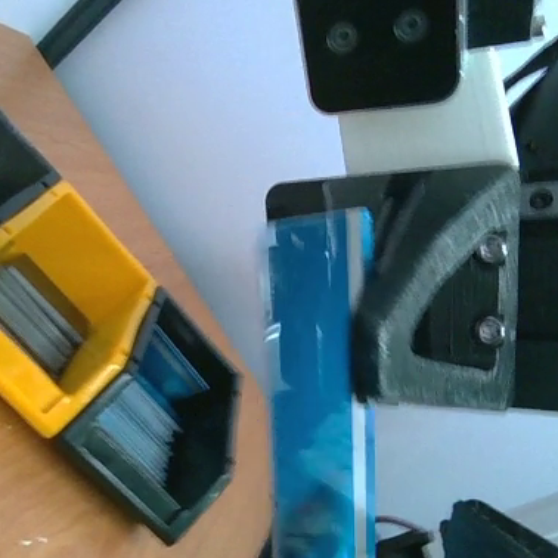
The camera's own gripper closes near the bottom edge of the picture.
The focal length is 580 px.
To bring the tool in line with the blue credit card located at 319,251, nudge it right.
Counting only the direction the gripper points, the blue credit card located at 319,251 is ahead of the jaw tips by 3 cm.
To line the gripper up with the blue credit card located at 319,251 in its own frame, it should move 2 cm to the right and 4 cm up.
